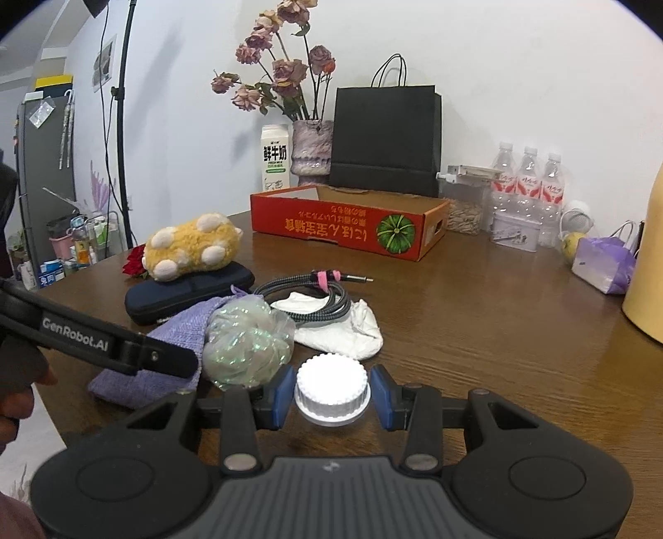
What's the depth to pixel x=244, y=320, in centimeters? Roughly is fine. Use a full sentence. From the lens, pixel x=244, y=320 is about 19 centimeters away.
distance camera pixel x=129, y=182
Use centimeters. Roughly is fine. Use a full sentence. The camera is separated from pixel x=129, y=182 by 136 centimeters.
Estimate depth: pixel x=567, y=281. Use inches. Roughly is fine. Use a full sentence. Pixel x=567, y=281 lies at roughly 16 inches from the camera.
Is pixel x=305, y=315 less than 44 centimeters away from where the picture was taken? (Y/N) Y
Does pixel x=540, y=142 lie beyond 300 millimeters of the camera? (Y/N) Y
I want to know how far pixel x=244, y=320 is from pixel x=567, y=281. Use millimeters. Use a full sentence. The estimated distance from pixel x=567, y=281 to pixel x=244, y=320 is 492 millimeters.
